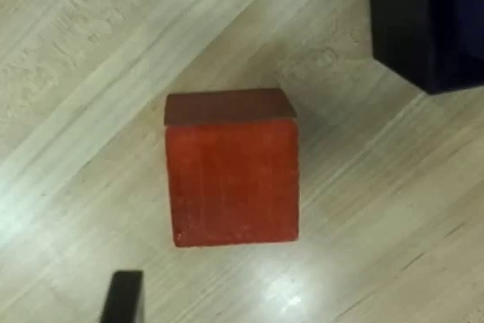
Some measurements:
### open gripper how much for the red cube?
~49 mm.

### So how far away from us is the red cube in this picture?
~240 mm.

